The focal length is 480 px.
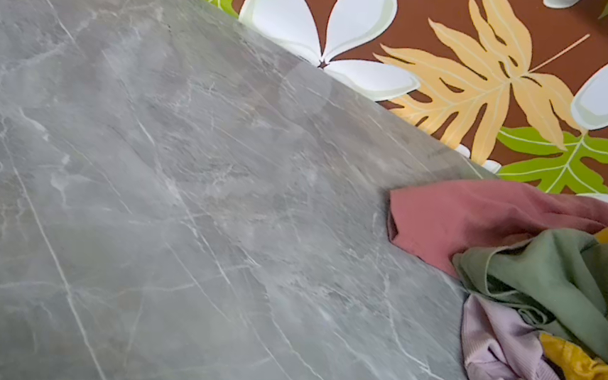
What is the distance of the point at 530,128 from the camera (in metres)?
0.641

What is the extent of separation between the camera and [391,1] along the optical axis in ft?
1.739

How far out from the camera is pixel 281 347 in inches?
11.53

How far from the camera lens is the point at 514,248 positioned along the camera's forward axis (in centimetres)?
44.3

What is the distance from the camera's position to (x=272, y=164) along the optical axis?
388mm

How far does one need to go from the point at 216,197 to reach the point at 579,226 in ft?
1.304

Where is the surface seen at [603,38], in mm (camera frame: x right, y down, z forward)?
(314, -154, 562)

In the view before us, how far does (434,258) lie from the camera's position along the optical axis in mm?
436

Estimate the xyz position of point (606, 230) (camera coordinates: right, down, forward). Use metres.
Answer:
(0.277, 0.033, 0.502)

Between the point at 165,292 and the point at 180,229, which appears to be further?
the point at 180,229

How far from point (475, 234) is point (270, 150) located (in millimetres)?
205

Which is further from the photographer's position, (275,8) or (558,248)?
(275,8)

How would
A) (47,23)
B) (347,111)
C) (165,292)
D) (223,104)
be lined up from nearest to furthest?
(165,292), (47,23), (223,104), (347,111)

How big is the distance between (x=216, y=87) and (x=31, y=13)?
6.11 inches

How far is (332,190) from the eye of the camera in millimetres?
416

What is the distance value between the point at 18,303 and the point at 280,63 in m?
0.349

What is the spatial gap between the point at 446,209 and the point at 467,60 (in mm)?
205

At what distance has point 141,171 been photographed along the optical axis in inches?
11.91

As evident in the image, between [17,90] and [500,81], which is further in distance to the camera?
[500,81]

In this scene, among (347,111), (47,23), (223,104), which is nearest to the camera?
(47,23)

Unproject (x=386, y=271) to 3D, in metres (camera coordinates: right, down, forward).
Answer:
(0.061, 0.059, 0.396)

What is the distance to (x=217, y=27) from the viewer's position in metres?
0.464

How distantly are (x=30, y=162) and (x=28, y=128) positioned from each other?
0.078 ft
